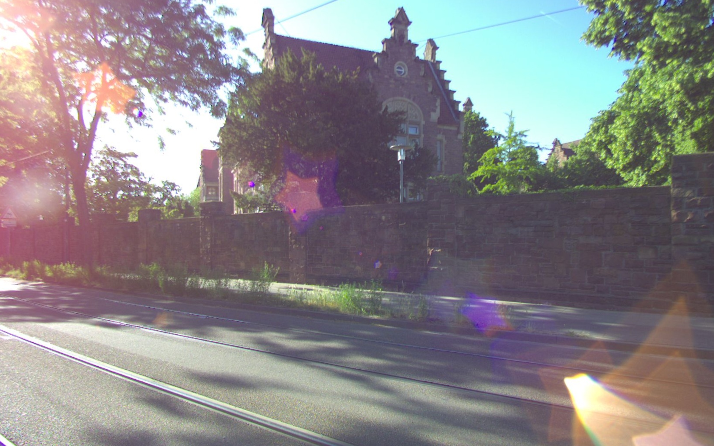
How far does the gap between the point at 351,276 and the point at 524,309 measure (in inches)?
196

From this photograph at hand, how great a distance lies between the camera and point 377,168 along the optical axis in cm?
1805

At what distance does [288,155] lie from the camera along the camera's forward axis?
18.2m

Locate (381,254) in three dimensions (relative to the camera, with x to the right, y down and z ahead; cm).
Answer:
(64, 82, 1165)

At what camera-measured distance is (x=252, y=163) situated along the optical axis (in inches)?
738

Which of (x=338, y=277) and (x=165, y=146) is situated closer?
(x=338, y=277)

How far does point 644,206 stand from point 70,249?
1043 inches

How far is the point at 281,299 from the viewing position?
388 inches

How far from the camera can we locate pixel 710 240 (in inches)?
302

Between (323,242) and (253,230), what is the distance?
3.16 m

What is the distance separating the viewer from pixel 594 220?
8765mm

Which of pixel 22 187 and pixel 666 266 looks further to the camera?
pixel 22 187

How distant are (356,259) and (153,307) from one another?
5.35 m

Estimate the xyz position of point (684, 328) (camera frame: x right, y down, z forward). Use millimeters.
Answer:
(4915, 1543, 6732)

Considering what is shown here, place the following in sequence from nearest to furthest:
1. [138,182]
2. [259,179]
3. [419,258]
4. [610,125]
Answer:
[419,258], [610,125], [259,179], [138,182]

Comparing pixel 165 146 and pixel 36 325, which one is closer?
pixel 36 325

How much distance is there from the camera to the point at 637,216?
8355 millimetres

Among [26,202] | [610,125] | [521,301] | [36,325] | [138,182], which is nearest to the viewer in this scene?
[36,325]

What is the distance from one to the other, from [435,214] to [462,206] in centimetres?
67

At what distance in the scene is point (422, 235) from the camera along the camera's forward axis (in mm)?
10981

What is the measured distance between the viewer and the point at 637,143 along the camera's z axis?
49.2ft

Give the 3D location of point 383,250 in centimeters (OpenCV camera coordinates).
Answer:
(71, 71, 1157)

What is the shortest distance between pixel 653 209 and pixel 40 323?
1163 cm
